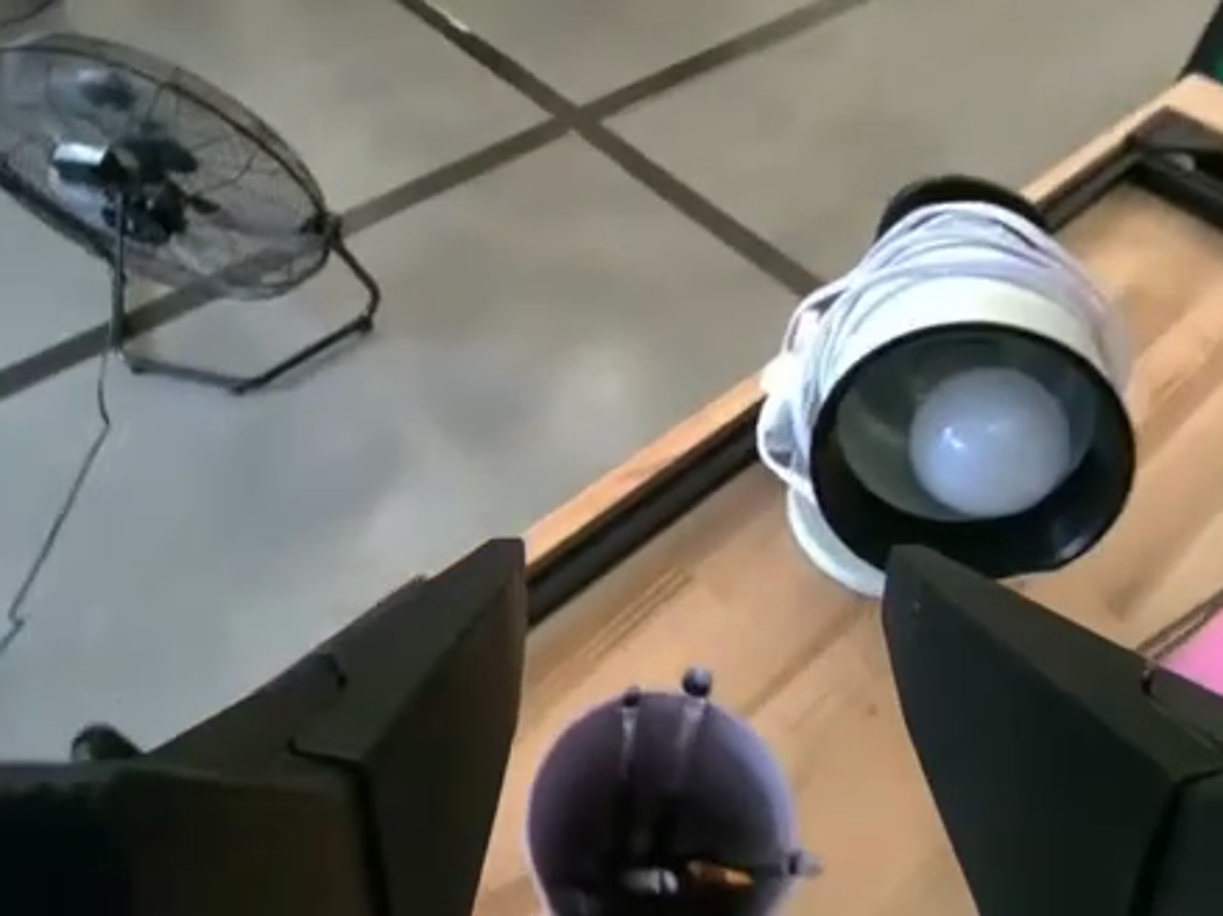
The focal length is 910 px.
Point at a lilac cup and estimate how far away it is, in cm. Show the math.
Location: (663, 819)
Opposite edges: (534, 871), (782, 783)
Size in the image = √((782 - 534)² + (871 - 783)²) = 263 px
Physical size ≈ 7.7 cm
Depth = focal length · physical size / size in the image = 910 · 7.7 / 263 = 26.6 cm
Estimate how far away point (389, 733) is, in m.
0.063
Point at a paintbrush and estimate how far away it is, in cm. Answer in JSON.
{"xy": [713, 875], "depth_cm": 24.7}
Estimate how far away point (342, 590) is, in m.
1.337
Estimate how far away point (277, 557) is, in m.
1.366
